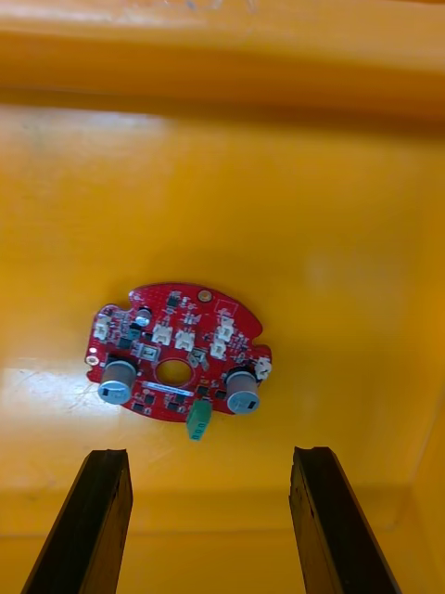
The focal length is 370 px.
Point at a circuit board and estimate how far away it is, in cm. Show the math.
Pixel: (177, 356)
Edge pixels: (94, 318), (258, 386)
Apparent size = sqrt((258 - 94)^2 + (386 - 318)^2) = 178 px
Actual size ≈ 8.9 cm
Distance = focal length * actual size / apparent size = 370 * 8.9 / 178 = 18.5 cm
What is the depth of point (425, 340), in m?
0.204
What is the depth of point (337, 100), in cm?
13.6
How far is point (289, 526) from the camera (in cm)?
25.3
